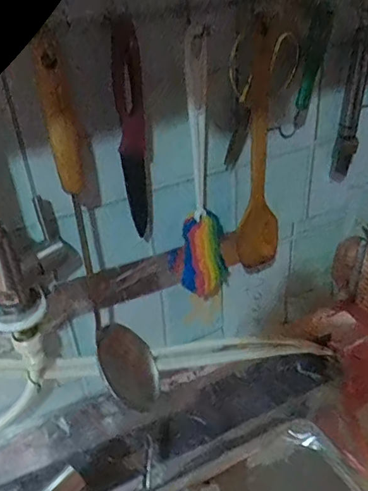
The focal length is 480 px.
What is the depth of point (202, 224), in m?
0.443
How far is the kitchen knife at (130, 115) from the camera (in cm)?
40.2
